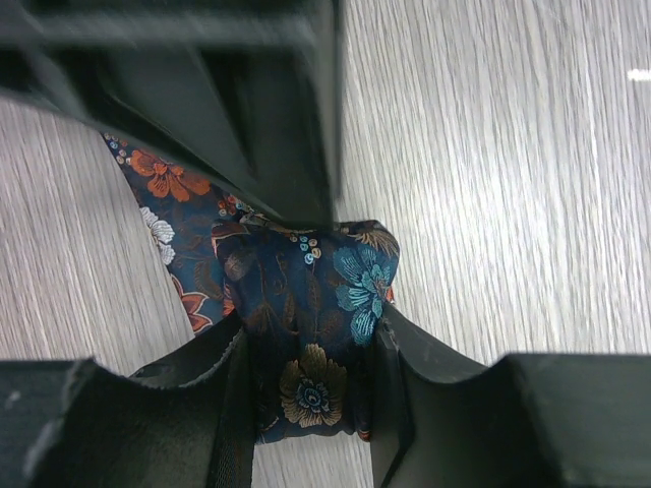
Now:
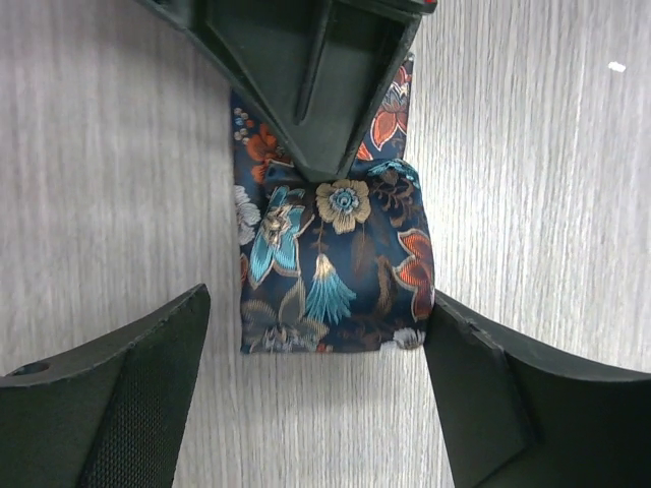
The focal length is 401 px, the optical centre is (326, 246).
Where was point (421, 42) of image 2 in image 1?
[372, 117]
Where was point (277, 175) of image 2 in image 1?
moved
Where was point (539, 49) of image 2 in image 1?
[523, 84]
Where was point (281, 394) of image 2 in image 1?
out of view
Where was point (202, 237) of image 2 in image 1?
hidden
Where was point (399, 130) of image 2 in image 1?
moved
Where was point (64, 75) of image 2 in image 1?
[41, 241]
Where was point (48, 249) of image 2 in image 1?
hidden
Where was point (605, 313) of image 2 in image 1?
out of view
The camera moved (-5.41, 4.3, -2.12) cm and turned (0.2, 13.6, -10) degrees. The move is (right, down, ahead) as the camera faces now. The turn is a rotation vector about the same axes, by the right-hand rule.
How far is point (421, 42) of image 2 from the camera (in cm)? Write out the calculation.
In image 1: (372, 117)
Lens distortion: small
Corrected for the turn = (372, 117) rotated by (-0.2, -13.6, 10) degrees = (298, 121)
Shift in x = 298 - 421 = -123 px
Pixels from centre = 298 - 326 = -28 px
Depth = (focal length · move right - pixels from centre · move ahead) / shift = (401 · (-5.41) - (-28) · (-2.12)) / (-123) = (-2169.41 - 59.36) / (-123) = -2228.77 / (-123) = 18.1 cm
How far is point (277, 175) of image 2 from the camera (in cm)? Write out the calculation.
In image 1: it moved, so can't triangulate
Depth by eye ≈ 16.5 cm
